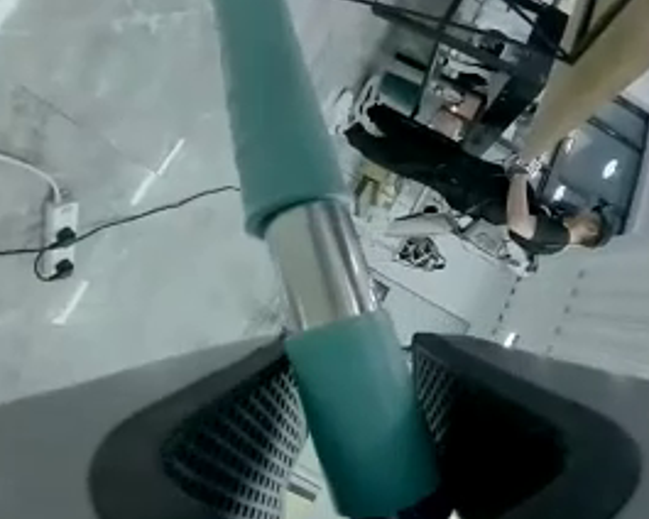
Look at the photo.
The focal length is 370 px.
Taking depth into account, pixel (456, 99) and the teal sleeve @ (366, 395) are 7.2 feet apart.
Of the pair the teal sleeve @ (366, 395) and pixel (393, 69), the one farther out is pixel (393, 69).
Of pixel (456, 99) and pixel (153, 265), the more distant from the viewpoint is pixel (456, 99).
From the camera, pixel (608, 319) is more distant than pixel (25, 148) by 8.1 feet.
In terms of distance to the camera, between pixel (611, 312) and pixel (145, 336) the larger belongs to pixel (611, 312).
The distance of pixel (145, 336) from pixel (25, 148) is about 3.1 feet.
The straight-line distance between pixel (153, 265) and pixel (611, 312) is 12.0 feet.
